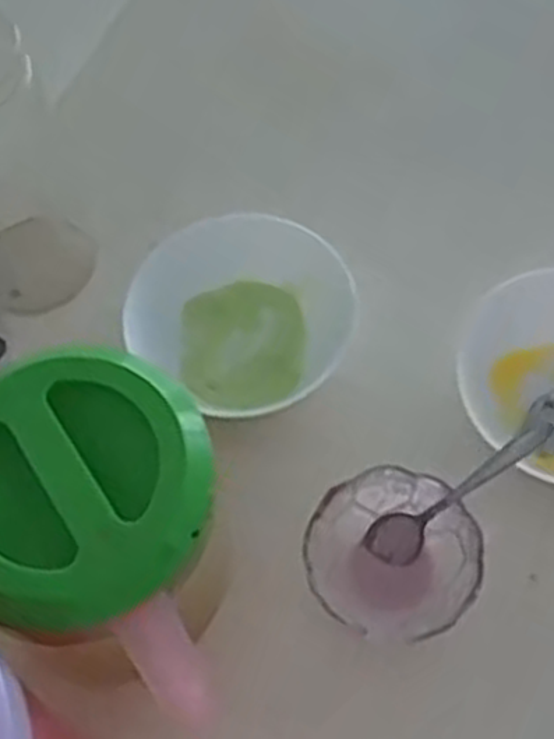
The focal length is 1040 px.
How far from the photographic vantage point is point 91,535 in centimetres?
48.4

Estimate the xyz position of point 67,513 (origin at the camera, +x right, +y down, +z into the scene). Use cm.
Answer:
(-9.6, 6.5, 48.9)

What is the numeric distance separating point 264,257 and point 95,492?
0.24 meters

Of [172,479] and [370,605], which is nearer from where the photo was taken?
[172,479]

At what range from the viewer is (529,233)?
92.4cm

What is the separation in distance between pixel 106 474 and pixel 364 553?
0.18m

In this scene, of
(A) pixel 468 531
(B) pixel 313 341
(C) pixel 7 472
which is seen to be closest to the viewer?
(C) pixel 7 472

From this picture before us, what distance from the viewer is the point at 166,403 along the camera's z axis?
1.700 feet

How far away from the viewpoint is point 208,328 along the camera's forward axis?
691 millimetres

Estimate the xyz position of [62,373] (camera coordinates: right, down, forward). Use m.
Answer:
(-0.107, 0.002, 0.518)

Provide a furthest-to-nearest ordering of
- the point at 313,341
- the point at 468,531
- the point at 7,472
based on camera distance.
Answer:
the point at 313,341
the point at 468,531
the point at 7,472

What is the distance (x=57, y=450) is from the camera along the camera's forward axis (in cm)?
50.3

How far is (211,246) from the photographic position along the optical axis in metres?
0.69

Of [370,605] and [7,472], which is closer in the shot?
[7,472]

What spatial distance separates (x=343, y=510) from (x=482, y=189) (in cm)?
42.0

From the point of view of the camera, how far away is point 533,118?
0.90 metres

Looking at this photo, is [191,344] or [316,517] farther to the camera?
[191,344]

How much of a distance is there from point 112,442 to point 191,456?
3.9cm

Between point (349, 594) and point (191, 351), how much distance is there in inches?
7.56

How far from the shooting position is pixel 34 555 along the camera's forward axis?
480mm

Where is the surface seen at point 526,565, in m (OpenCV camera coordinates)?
(0.144, 0.112, 0.610)

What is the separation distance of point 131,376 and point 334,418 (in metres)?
0.17

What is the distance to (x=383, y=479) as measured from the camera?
0.61m
